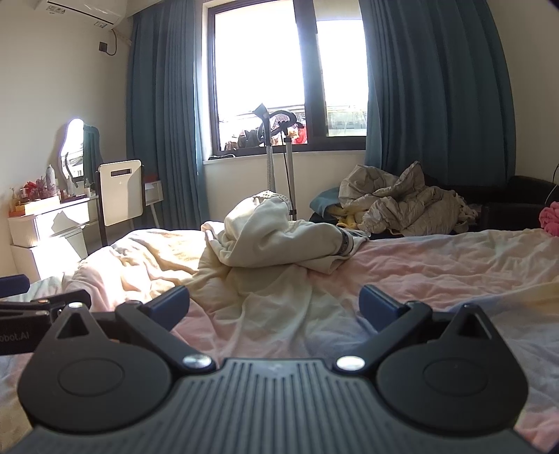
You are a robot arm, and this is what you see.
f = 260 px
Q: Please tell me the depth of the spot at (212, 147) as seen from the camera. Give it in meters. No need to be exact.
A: 2.01
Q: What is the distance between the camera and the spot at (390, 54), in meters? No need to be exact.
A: 1.33
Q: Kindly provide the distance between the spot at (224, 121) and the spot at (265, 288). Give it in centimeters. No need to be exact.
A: 191
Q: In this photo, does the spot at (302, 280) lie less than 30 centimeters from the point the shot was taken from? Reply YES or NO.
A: NO.
